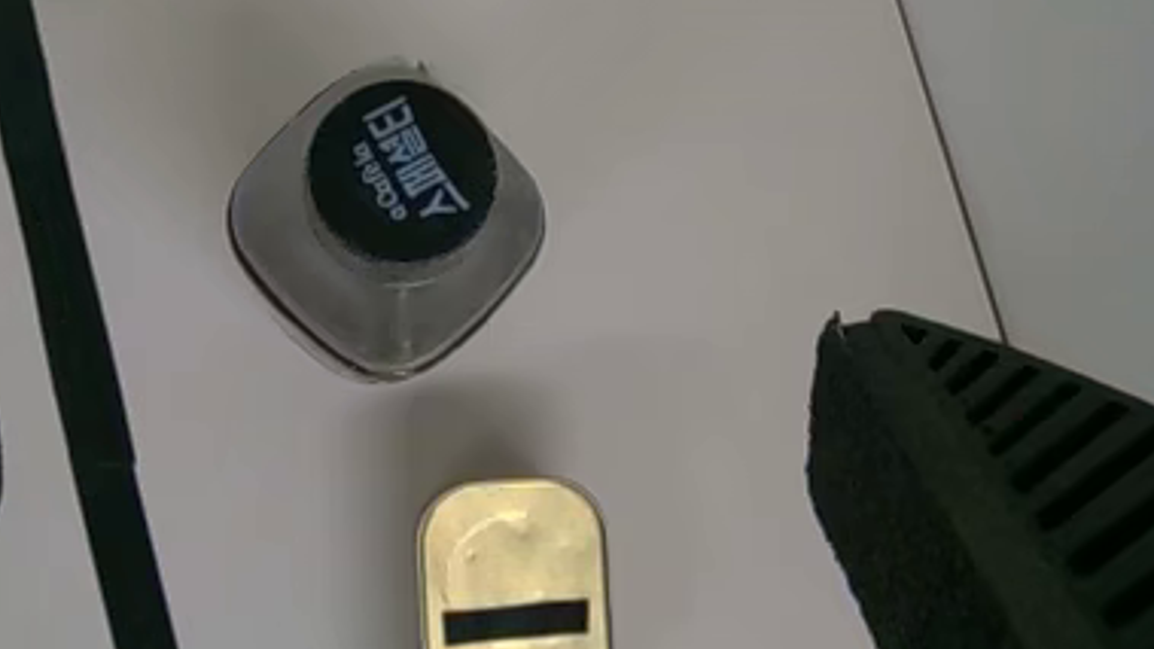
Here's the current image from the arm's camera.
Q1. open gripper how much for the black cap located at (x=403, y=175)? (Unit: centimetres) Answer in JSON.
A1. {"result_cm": 3.7}

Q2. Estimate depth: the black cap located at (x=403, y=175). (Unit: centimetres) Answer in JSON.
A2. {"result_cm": 24.1}

